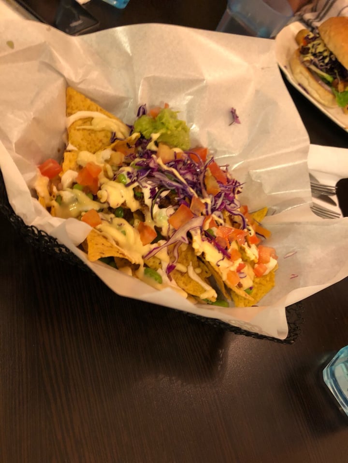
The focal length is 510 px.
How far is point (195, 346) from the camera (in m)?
0.424
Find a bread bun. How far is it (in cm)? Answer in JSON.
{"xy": [311, 82], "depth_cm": 66.4}
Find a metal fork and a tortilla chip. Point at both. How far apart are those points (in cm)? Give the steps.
Metal fork: pixel (324, 211), depth ≈ 54.1 cm
Tortilla chip: pixel (86, 134), depth ≈ 45.5 cm
Difference in the image plane ≈ 24.9 cm
Depth difference = 54.1 - 45.5 = 8.6 cm
Distance = √(difference in the image plane² + depth difference²) = √(24.9² + 8.6²) = 26.3 cm
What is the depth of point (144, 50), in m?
0.469
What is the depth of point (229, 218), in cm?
48.9
